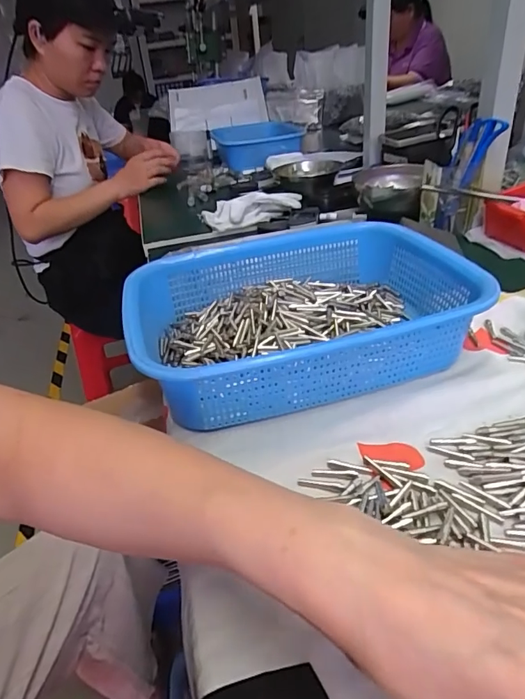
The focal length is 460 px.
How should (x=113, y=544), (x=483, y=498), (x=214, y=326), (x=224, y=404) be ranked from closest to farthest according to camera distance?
(x=113, y=544), (x=483, y=498), (x=224, y=404), (x=214, y=326)

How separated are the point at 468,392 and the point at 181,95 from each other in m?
1.635

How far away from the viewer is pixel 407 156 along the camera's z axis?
786mm

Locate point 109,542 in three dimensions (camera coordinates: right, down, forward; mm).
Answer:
(-80, 100, 241)

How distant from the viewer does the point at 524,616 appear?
0.534ft

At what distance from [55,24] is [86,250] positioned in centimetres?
46.3

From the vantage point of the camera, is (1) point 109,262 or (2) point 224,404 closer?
(2) point 224,404

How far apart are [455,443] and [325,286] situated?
0.220 m

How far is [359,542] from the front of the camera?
0.184 meters

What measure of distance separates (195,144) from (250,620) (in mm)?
1110

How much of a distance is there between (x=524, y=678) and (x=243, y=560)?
0.100 m

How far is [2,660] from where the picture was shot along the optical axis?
461 millimetres

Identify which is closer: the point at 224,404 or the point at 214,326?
the point at 224,404

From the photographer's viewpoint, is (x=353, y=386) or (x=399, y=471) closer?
(x=399, y=471)

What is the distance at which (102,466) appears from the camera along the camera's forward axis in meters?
0.230

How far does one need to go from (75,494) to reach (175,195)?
84.8 centimetres

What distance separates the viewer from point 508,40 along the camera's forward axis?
46.5 centimetres

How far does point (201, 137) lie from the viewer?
1.097m

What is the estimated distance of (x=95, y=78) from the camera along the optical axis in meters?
0.873

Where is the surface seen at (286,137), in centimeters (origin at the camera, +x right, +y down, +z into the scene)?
(5.5, -48.0, 101.7)

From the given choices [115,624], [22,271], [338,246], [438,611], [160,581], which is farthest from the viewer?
[22,271]

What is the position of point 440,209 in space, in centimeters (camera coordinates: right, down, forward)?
(22.8, -18.1, 58.7)

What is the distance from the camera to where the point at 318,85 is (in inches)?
60.05
